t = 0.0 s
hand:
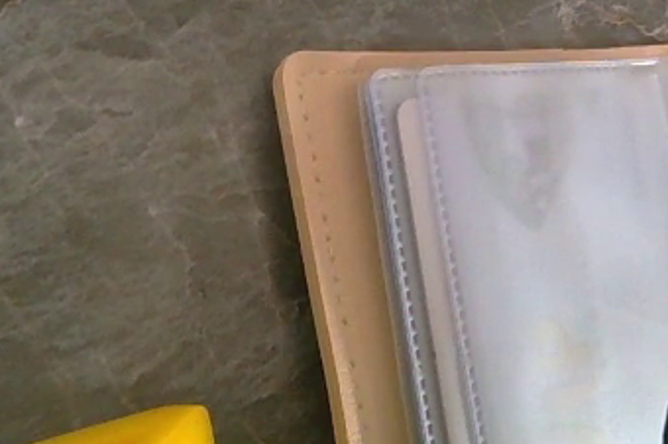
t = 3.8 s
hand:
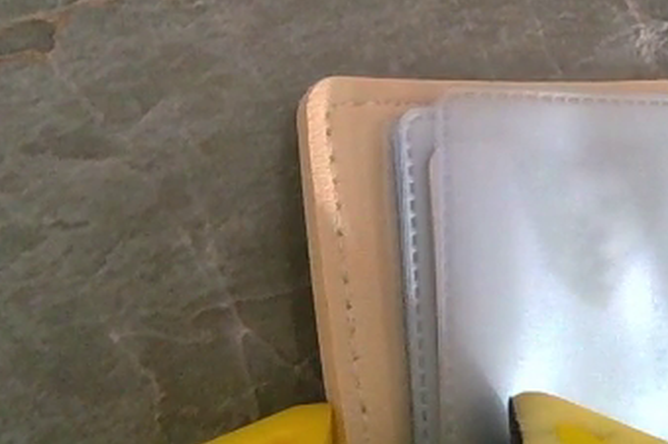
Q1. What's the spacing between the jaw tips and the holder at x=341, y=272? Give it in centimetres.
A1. 2.4cm

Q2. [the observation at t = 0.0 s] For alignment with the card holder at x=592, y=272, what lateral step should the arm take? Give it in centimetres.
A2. right 2.6cm

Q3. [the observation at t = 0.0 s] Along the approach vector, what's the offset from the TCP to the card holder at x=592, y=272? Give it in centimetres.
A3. 3.9cm

